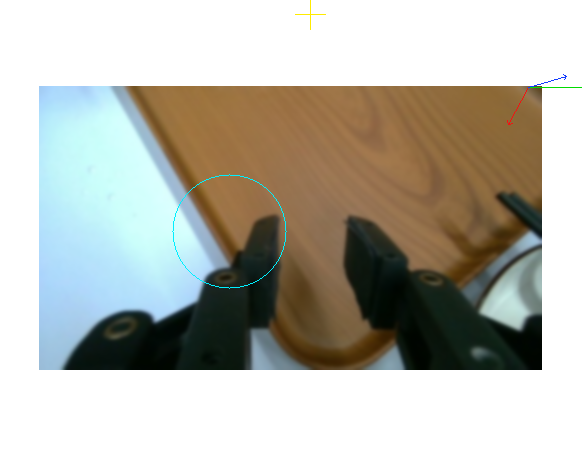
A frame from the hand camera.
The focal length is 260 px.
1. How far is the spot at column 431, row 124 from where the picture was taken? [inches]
7.0
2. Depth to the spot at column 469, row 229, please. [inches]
6.0
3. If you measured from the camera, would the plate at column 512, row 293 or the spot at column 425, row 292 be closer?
spot at column 425, row 292
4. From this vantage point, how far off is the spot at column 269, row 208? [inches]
5.8
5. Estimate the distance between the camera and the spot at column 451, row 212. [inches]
6.1
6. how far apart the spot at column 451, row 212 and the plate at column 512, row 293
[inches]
2.1
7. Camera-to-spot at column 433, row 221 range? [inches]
6.0
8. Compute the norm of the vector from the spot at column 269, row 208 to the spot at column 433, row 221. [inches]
3.8
